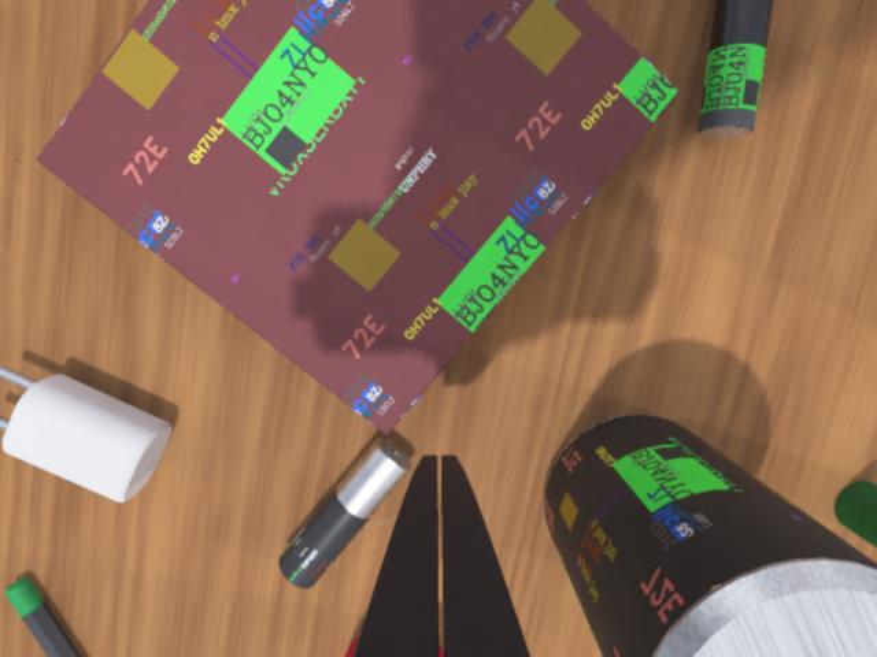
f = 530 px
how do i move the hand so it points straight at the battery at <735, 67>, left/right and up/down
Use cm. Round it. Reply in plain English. In its own frame, the gripper should go toward the battery at <735, 67> by 10 centimetres to the right and 13 centimetres up.
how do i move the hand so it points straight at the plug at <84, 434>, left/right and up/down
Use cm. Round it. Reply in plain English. In its own frame, the gripper should go toward the plug at <84, 434> by 13 centimetres to the left and 0 centimetres up.
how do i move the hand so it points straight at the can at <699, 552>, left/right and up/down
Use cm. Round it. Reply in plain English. In its own frame, the gripper should go toward the can at <699, 552> by 6 centimetres to the right and 1 centimetre down.
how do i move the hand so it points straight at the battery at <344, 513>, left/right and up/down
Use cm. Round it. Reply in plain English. In its own frame, the gripper should go toward the battery at <344, 513> by 4 centimetres to the left and 4 centimetres down.
